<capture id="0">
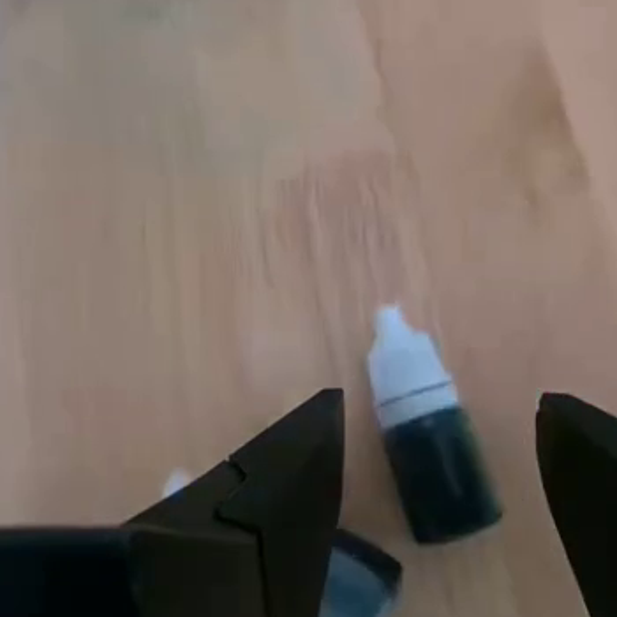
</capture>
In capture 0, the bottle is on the right.
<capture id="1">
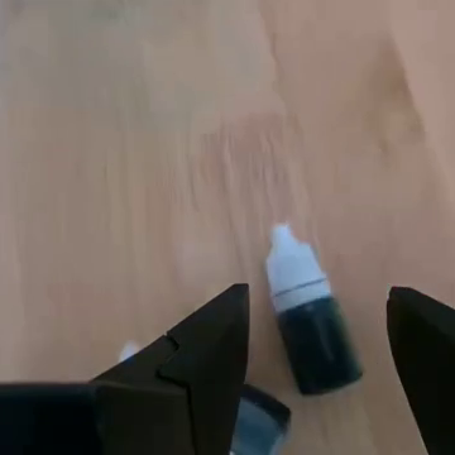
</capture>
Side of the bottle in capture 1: right.
